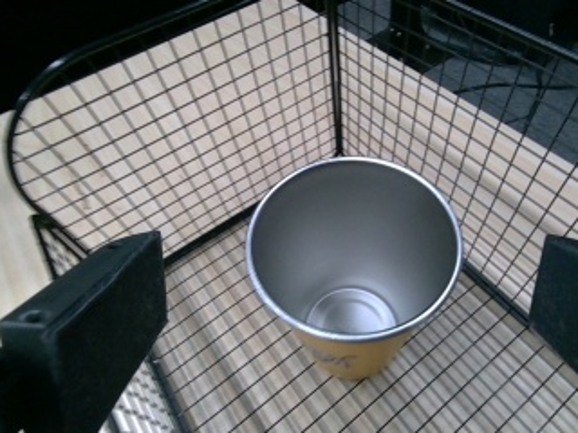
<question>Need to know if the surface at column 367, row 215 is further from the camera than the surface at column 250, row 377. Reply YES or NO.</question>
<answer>NO</answer>
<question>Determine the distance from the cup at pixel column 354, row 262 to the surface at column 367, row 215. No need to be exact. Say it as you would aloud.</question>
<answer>forty-nine millimetres</answer>
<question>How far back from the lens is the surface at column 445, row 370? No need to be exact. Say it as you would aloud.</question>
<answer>two hundred twenty-eight millimetres</answer>
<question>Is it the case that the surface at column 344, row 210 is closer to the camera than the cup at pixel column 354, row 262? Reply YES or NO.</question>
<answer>YES</answer>
